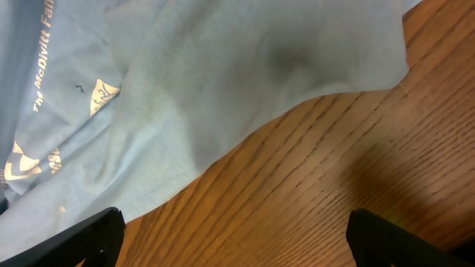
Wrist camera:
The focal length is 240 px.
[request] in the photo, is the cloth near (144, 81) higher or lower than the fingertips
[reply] higher
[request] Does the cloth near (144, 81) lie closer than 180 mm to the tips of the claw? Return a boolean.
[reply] true
